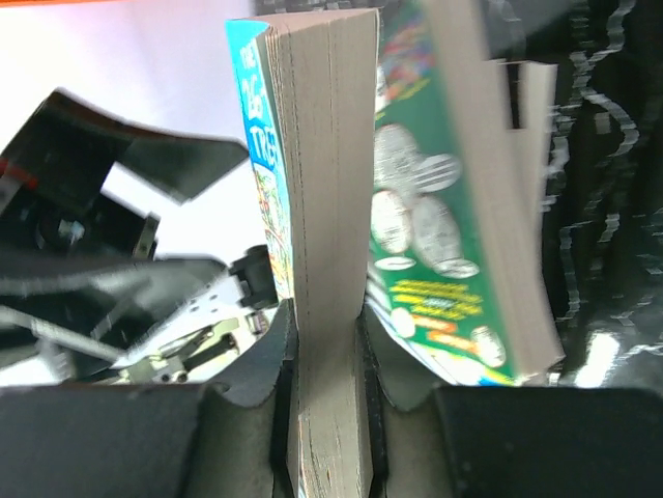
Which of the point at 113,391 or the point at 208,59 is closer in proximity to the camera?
the point at 113,391

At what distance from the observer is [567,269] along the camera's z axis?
27.0 cm

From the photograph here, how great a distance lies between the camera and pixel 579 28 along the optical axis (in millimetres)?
217

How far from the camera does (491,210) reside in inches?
7.78

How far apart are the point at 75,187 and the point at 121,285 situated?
86mm

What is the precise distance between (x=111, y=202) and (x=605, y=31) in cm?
30.7

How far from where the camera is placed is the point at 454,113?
193 millimetres

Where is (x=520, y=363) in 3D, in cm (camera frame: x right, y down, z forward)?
(9.4, 5.6, 20.6)

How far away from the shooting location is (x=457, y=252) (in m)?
0.223

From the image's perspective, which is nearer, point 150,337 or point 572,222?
point 150,337

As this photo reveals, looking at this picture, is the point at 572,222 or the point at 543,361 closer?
the point at 543,361

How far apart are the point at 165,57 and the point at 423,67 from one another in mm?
610

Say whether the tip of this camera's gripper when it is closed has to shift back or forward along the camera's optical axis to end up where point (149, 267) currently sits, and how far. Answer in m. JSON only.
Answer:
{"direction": "forward", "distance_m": 0.042}

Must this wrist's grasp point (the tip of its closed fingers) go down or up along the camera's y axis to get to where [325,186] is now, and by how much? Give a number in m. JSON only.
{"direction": "up", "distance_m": 0.035}

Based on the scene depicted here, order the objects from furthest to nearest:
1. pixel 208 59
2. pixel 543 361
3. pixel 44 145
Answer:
pixel 208 59 > pixel 44 145 > pixel 543 361

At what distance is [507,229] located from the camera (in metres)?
0.203

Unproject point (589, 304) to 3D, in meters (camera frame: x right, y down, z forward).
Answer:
(0.166, 0.033, 0.263)

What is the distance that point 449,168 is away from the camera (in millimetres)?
208

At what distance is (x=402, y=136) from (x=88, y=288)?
0.187 m

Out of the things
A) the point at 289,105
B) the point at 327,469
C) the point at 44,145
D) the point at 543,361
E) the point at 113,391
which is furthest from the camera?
the point at 44,145

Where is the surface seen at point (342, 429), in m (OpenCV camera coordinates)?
(0.002, 0.059, 0.136)

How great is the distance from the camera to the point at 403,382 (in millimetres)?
74

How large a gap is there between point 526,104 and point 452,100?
71mm

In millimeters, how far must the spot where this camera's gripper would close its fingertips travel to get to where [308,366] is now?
33

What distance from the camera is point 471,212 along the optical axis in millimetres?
202

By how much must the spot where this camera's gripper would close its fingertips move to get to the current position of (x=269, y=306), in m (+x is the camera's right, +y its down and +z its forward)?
(-0.098, 0.061, 0.467)

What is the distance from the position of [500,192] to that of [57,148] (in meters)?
0.256
